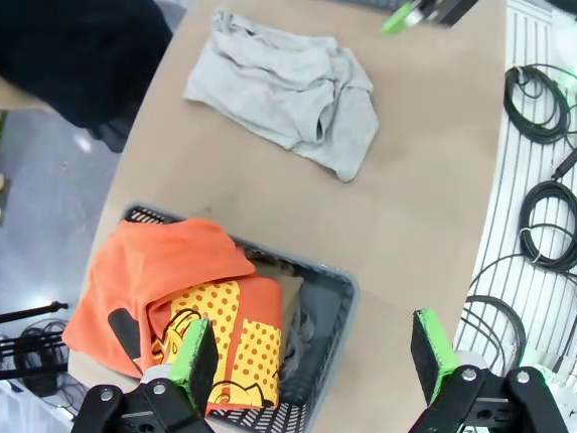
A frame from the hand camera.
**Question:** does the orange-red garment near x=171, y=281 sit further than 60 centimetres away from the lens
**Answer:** no

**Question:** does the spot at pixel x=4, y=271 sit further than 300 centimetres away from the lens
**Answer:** no

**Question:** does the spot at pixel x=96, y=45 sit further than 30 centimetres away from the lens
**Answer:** yes

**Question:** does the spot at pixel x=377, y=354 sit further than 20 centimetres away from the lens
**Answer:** yes

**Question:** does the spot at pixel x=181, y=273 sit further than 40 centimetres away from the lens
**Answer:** no

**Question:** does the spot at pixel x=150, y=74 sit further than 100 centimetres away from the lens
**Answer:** no

